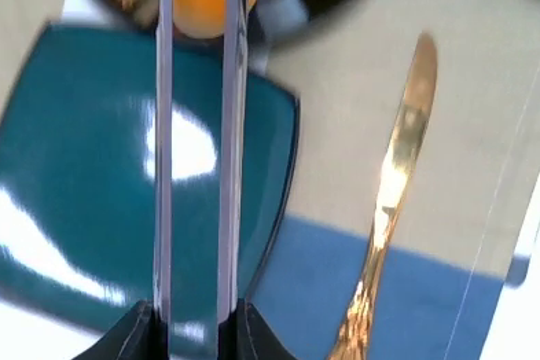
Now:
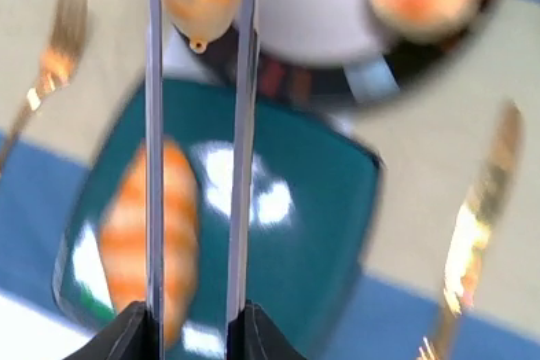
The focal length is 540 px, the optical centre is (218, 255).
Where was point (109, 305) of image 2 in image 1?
[29, 271]
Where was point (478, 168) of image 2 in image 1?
[395, 100]
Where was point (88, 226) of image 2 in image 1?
[0, 188]
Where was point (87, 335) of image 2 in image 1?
[11, 306]
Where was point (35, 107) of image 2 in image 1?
out of view
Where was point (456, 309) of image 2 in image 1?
[381, 244]
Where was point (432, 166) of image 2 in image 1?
[350, 102]
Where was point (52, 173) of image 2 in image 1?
out of view
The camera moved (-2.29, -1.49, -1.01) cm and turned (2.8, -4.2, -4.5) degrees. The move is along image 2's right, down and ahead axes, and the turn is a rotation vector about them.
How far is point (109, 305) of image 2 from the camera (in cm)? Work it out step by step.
Same point in image 1: (29, 271)
Lens distortion: small
With the camera's turn undone = (29, 271) rotated by (-2.8, 4.2, 4.5) degrees = (70, 284)
Parallax in x = 70 - 109 = -39 px
Pixels from centre = 70 - 218 = -148 px
Depth = (focal length * move right - pixels from centre * move ahead) / parallax = (540 * (-2.29) - (-148) * (-1.01)) / (-39) = (-1236.6 - 149.48) / (-39) = -1386.08 / (-39) = 35.5 cm
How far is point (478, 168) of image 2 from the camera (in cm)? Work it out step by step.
Same point in image 1: (395, 100)
Lens distortion: small
With the camera's turn undone = (395, 100) rotated by (-2.8, 4.2, 4.5) degrees = (448, 140)
Parallax in x = 448 - 478 = -30 px
Pixels from centre = 448 - 218 = 230 px
Depth = (focal length * move right - pixels from centre * move ahead) / parallax = (540 * (-2.29) - 230 * (-1.01)) / (-30) = (-1236.6 - (-232.3)) / (-30) = -1004.3 / (-30) = 33.5 cm
